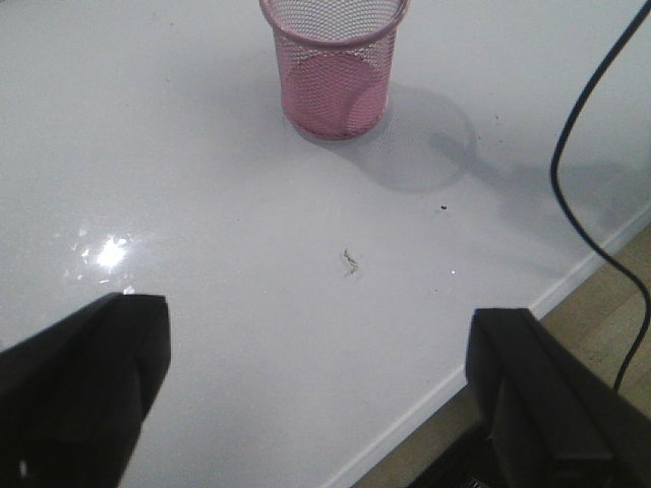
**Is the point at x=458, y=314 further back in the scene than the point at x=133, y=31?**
No.

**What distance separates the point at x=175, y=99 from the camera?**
38.3 cm.

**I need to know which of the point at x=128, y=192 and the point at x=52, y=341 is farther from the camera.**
The point at x=128, y=192.

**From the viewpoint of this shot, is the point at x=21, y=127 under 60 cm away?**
Yes.

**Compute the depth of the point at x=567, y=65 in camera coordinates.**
39.1 cm.

